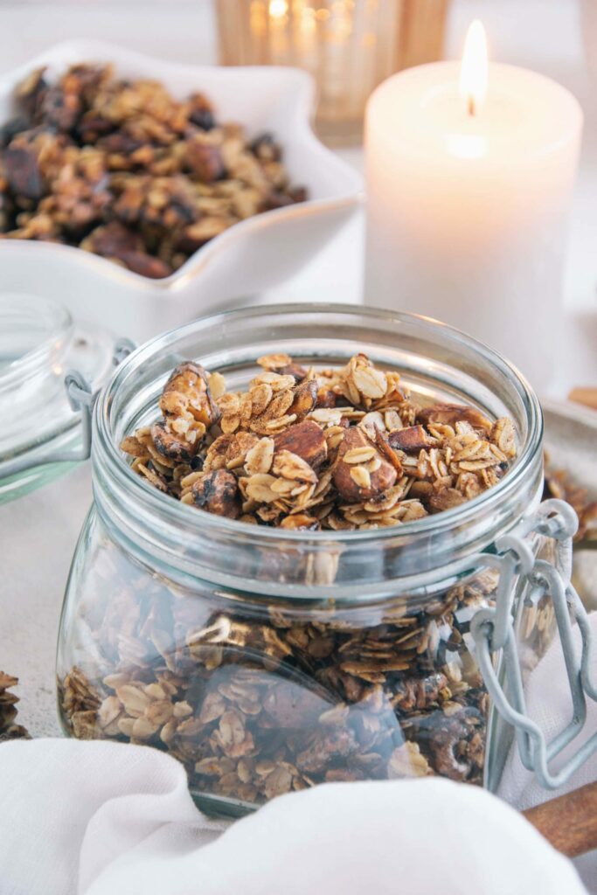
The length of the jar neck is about 9.9 cm.
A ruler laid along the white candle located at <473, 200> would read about 12.1 cm.
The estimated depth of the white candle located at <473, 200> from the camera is 53.1 cm.
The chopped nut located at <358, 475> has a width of 1.2 cm.
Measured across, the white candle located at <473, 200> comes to 6.7 cm.
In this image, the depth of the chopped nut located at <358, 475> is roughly 36.3 cm.
